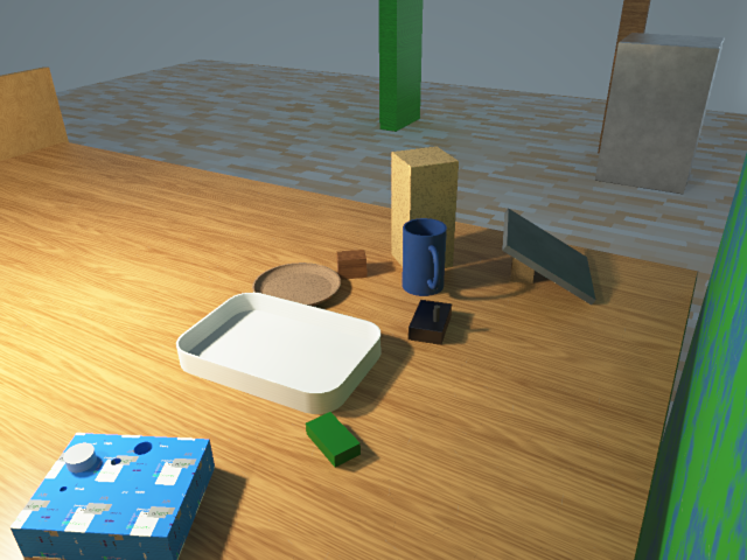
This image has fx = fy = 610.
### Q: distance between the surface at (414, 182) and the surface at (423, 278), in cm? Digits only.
15

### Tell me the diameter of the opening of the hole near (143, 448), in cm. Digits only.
2

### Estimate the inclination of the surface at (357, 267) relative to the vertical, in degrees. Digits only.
0

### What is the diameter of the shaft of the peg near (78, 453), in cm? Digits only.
3

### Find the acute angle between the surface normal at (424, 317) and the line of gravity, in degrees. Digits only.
0

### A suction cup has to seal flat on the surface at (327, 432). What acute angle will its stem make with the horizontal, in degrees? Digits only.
90

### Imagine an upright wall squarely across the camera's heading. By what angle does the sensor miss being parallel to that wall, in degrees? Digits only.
29

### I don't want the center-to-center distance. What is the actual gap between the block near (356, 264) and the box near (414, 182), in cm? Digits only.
6

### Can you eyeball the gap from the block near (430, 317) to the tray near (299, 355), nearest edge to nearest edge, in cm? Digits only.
5

